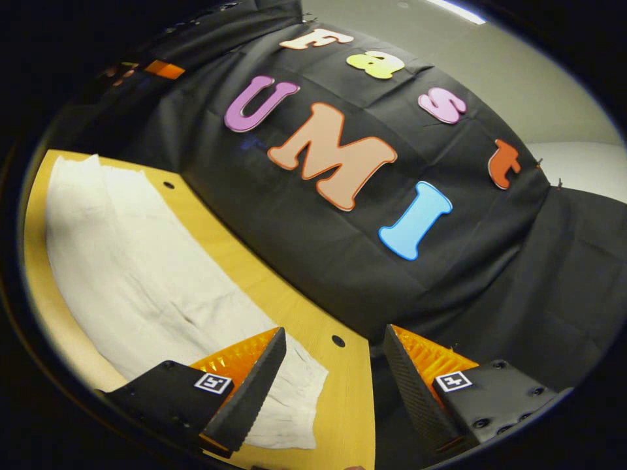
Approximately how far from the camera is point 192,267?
1.412ft

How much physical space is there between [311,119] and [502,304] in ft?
3.751

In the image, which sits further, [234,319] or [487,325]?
[487,325]

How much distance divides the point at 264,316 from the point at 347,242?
375mm

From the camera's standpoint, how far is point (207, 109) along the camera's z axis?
69.7 cm

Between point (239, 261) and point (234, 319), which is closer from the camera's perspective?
point (234, 319)

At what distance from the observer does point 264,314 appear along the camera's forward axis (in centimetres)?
47.6

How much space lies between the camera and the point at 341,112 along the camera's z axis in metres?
0.632

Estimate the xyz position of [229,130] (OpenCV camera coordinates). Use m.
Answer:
(-0.354, -0.479, 0.710)

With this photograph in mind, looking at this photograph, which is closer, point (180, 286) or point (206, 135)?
point (180, 286)

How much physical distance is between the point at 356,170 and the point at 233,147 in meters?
0.494

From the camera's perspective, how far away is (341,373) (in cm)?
41.9

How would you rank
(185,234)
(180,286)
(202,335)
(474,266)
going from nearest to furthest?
(202,335) < (180,286) < (185,234) < (474,266)

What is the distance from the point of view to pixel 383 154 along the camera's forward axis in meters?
0.627

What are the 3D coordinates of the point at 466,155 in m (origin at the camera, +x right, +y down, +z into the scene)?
(0.562, -0.351, 0.576)

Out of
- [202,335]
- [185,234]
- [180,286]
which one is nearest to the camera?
[202,335]

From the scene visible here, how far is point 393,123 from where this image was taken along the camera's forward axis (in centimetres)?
60.2

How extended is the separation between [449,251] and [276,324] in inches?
24.90

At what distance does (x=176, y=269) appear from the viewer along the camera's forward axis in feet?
1.217

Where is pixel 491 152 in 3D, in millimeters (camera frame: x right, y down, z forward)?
(711, -398, 559)

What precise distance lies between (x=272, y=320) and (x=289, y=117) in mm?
761

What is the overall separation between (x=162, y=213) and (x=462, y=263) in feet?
3.421

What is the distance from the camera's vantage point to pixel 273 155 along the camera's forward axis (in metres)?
0.712
